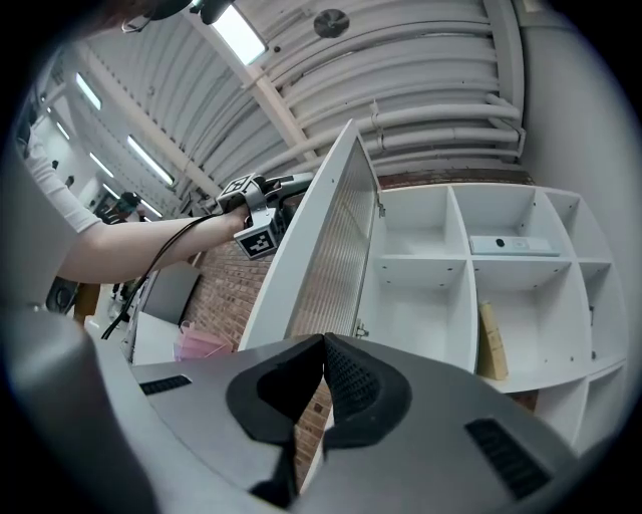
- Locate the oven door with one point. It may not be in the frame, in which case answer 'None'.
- None
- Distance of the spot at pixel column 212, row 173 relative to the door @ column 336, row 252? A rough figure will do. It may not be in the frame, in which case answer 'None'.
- ~131 inches
